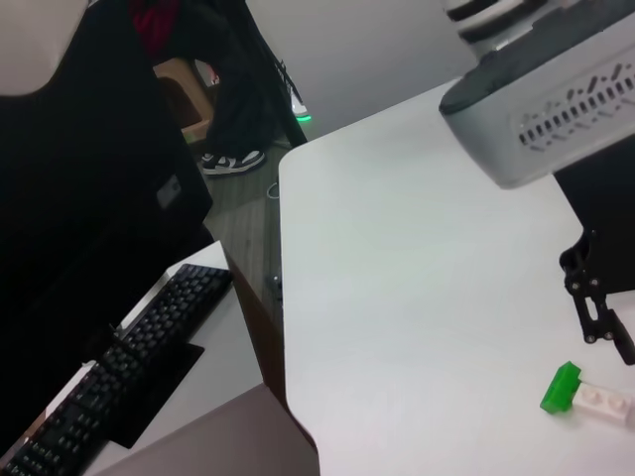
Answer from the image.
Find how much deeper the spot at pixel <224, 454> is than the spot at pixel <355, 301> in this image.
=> 32 centimeters
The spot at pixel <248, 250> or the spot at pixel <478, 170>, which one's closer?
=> the spot at pixel <478, 170>
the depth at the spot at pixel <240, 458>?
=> 86 centimeters
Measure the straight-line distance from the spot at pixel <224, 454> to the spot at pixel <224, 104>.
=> 170 centimeters
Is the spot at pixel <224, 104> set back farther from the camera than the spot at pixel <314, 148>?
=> yes
